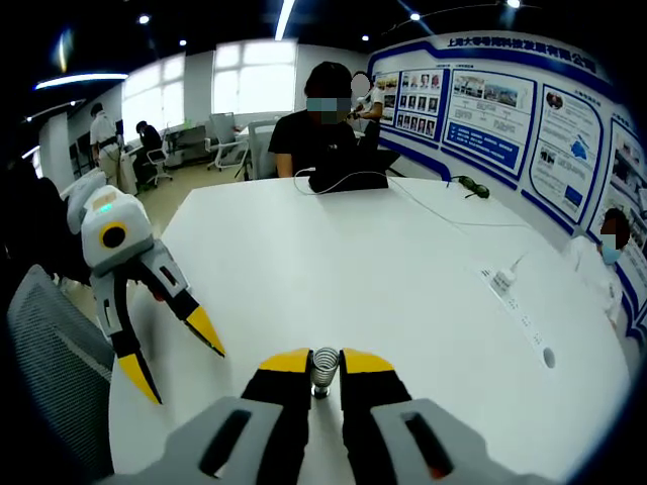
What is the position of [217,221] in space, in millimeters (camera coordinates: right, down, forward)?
(-221, -56, 387)

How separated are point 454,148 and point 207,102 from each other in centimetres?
442.9

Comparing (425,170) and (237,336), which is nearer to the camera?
(237,336)

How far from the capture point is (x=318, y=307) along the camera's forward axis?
0.25 metres

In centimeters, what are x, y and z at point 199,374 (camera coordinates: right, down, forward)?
(-12.9, 12.6, 15.9)

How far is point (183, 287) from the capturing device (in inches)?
6.39

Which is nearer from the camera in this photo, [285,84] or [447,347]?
[447,347]

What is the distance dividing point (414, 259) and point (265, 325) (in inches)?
9.99

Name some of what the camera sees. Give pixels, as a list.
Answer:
- small steel coil spring (326, 370)

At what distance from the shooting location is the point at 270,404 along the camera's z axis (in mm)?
51

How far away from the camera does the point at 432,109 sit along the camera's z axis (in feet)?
7.14

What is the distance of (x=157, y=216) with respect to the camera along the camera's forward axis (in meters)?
1.82

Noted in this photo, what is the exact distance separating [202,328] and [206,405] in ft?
0.26

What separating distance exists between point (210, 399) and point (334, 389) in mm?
120

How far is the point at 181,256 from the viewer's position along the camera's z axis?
0.30 meters

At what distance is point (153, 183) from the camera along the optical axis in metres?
2.64

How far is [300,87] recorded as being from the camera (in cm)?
344.8
